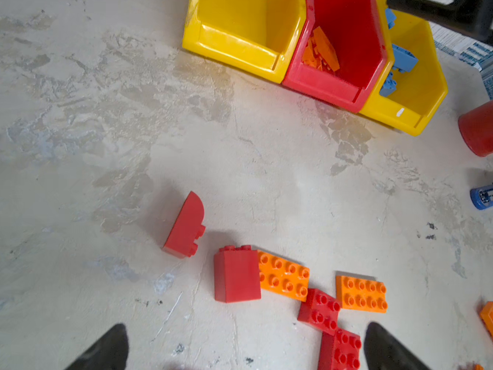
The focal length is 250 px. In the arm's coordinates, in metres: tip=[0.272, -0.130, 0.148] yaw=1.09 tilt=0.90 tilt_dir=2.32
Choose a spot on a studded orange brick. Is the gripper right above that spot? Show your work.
Studded orange brick: at (282, 275)
Going straight down, the gripper lands at: (180, 312)
Offset right in the picture: about 0.095 m
Offset up in the picture: about 0.029 m
Picture right, in the arm's axes = (cos(yaw), sin(yaw)) = (cos(1.09), sin(1.09)) = (0.462, 0.887)
Picture up, in the arm's axes = (-sin(yaw), cos(yaw)) = (-0.887, 0.462)
Move = offset right * picture right + offset up * picture up = 0.095 * (0.462, 0.887) + 0.029 * (-0.887, 0.462) = (0.018, 0.098) m
New position = tip + move = (0.272, -0.130) + (0.018, 0.098) = (0.290, -0.032) m
Length of the move = sqrt(0.018^2 + 0.098^2) = 0.100 m
Lined up (within 0.02 m)? 0.100 >= 0.02, so no
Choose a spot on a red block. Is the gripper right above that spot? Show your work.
Red block: at (189, 229)
Going straight down, the gripper lands at: (180, 312)
Offset right in the picture: about -0.004 m
Offset up in the picture: about 0.060 m
Picture right, in the arm's axes = (cos(yaw), sin(yaw)) = (cos(1.09), sin(1.09)) = (0.462, 0.887)
Picture up, in the arm's axes = (-sin(yaw), cos(yaw)) = (-0.887, 0.462)
Move = offset right * picture right + offset up * picture up = -0.004 * (0.462, 0.887) + 0.060 * (-0.887, 0.462) = (-0.055, 0.024) m
New position = tip + move = (0.272, -0.130) + (-0.055, 0.024) = (0.217, -0.106) m
Length of the move = sqrt((-0.055)^2 + 0.024^2) = 0.060 m
Lined up (within 0.02 m)? 0.060 >= 0.02, so no
